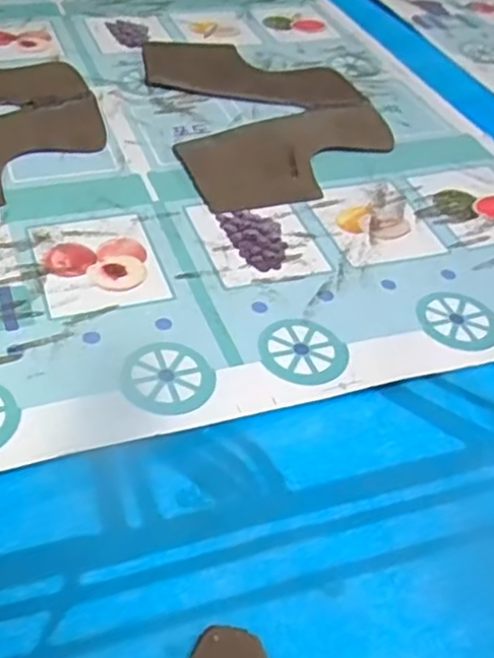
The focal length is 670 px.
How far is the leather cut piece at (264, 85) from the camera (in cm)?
47.7
